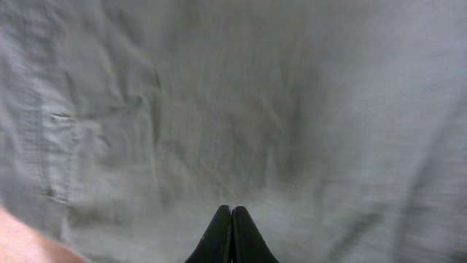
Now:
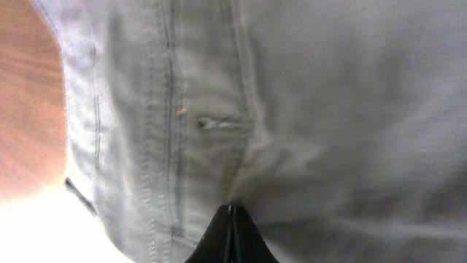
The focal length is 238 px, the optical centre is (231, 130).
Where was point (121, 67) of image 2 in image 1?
out of view
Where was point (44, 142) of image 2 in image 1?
out of view
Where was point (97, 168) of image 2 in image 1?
out of view
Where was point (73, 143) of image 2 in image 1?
out of view
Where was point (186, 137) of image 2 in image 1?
[30, 157]
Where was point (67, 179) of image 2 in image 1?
out of view
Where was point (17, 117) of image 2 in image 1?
out of view
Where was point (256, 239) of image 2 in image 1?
on the gripper
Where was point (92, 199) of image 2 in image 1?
out of view
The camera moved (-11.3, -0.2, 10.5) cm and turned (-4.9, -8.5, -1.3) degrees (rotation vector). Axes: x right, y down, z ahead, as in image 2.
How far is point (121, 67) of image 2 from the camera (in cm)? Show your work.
Same point in image 1: out of view, so can't triangulate
Depth: about 12.2 cm
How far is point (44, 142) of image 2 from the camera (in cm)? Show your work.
Same point in image 1: out of view, so can't triangulate
Depth: about 20.5 cm
